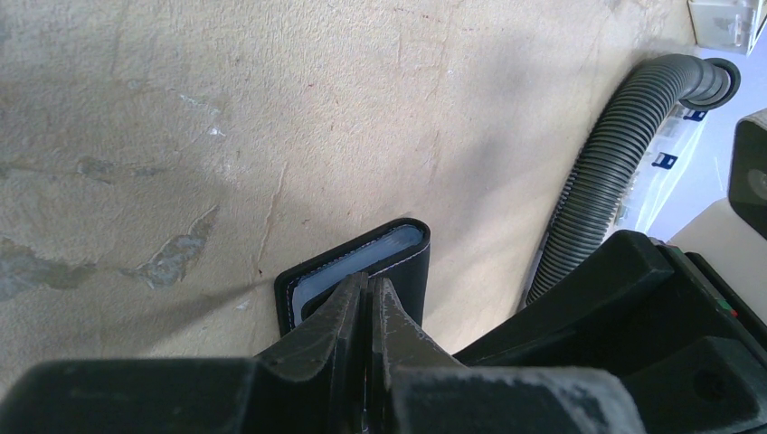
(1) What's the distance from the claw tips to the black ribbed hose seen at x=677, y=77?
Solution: About 0.380 meters.
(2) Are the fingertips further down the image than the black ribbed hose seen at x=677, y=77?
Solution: Yes.
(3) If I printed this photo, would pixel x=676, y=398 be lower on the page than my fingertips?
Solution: Yes.
